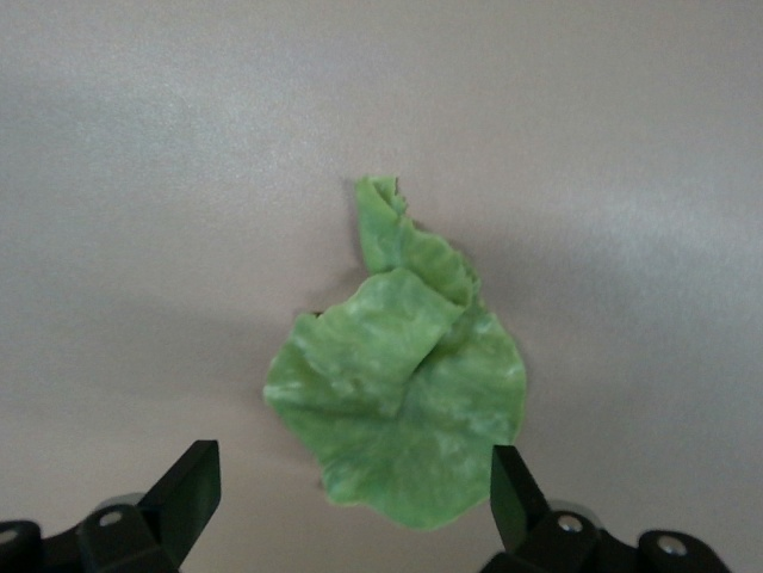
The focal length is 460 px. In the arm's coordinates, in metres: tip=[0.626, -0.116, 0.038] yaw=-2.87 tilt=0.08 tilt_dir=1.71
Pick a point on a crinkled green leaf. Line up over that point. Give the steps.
Crinkled green leaf: pixel (398, 384)
Spot straight below the gripper: (362, 421)
Error right in the image ≈ 0.016 m
Error up in the image ≈ 0.017 m
Image right, in the arm's axes = (cos(yaw), sin(yaw)) = (cos(-2.87), sin(-2.87)) = (-0.963, -0.268)
Image up, in the arm's axes = (-sin(yaw), cos(yaw)) = (0.268, -0.963)
Move = error right * image right + error up * image up = 0.016 * (-0.963, -0.268) + 0.017 * (0.268, -0.963) = (-0.011, -0.021) m
Goal = tip + move = (0.626, -0.116) + (-0.011, -0.021) = (0.615, -0.137) m
Length of the move = sqrt((-0.011)^2 + (-0.021)^2) = 0.024 m
Lined up before the move (within 0.02 m)? 0.024 >= 0.02, so no
